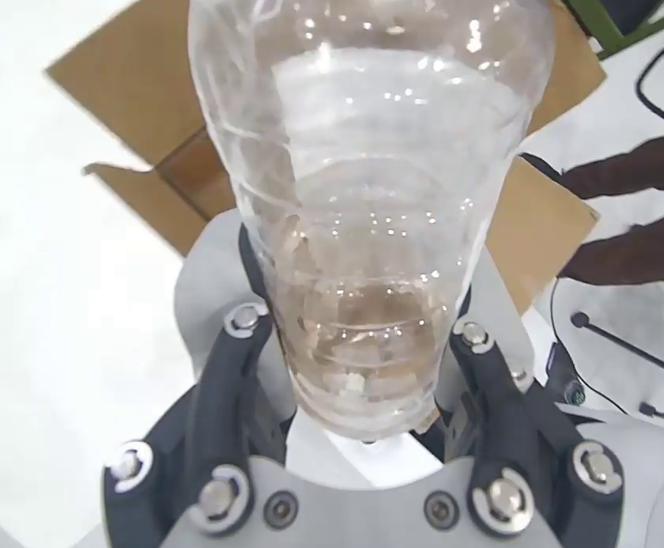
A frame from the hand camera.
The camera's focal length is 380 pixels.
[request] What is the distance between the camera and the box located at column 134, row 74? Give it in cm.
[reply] 27.0 centimetres
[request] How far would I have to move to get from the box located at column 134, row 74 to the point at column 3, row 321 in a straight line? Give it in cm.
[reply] 37.9 centimetres
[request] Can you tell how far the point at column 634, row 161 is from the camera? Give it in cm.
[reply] 88.8 centimetres
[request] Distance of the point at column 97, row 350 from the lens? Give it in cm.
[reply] 49.7 centimetres
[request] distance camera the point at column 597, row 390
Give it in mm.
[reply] 1369 millimetres
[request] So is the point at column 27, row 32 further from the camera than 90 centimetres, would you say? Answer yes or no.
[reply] no
